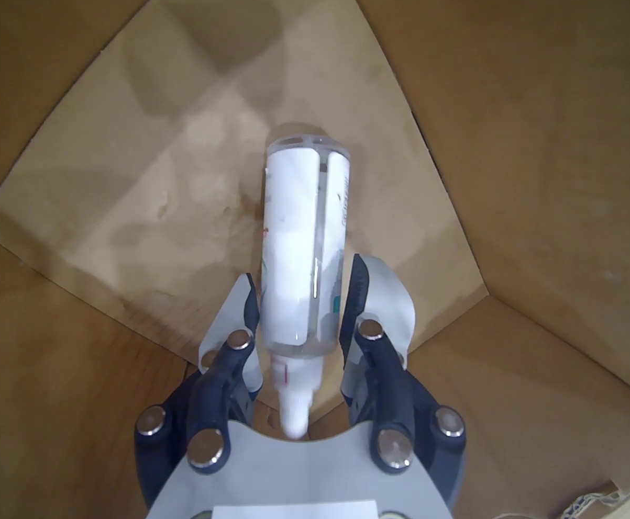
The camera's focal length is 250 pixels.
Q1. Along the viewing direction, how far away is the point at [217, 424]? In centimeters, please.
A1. 6.1 centimeters

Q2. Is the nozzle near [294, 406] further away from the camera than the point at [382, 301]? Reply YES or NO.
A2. YES

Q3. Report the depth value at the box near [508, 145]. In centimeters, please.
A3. 10.2 centimeters

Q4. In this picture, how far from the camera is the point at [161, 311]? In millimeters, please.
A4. 166 millimeters

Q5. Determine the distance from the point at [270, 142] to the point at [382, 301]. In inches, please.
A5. 4.1 inches

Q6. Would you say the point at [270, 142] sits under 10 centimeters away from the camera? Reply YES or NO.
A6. NO

